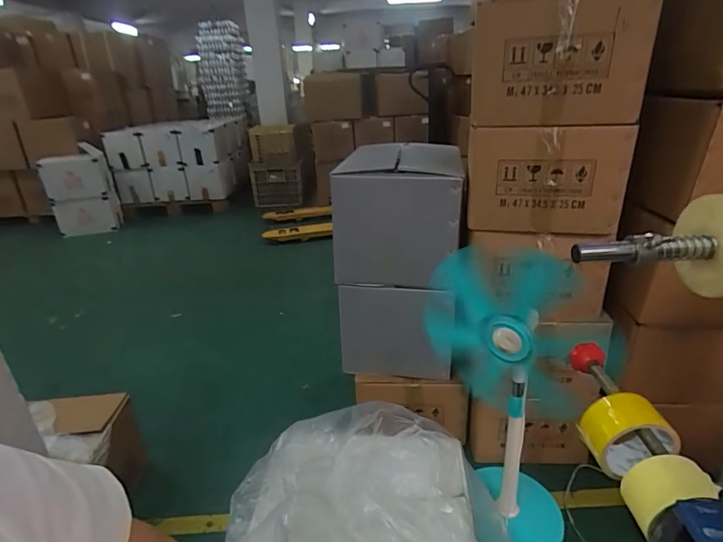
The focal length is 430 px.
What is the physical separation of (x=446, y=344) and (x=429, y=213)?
40.8 centimetres

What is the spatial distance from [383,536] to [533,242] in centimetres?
73.0

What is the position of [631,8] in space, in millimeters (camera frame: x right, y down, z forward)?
(527, -512, 841)

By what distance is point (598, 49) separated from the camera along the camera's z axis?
86.2 cm

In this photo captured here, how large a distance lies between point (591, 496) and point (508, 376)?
0.51m

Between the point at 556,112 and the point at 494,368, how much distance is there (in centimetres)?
57.8

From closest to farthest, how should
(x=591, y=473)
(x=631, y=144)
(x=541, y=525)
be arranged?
(x=631, y=144), (x=541, y=525), (x=591, y=473)

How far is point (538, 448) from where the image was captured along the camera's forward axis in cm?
128.5

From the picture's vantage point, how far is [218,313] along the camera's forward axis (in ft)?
7.89

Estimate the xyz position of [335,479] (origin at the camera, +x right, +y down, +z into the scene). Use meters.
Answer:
(-0.056, 0.445, 0.921)

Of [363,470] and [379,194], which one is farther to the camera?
[379,194]

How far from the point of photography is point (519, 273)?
110.5 cm

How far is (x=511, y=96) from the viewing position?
932mm

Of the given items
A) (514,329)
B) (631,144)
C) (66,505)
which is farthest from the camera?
(631,144)

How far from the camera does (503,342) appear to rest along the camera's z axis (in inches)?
34.42

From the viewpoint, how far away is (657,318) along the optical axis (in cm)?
104.5

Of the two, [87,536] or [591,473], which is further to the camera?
[591,473]

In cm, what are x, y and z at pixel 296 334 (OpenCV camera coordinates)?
(-32.5, 31.4, 214.3)

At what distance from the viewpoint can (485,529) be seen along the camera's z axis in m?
0.95

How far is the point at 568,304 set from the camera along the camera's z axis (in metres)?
1.11

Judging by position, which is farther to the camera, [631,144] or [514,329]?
[631,144]

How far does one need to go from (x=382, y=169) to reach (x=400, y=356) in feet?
1.91

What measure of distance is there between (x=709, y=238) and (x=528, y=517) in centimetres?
105.3
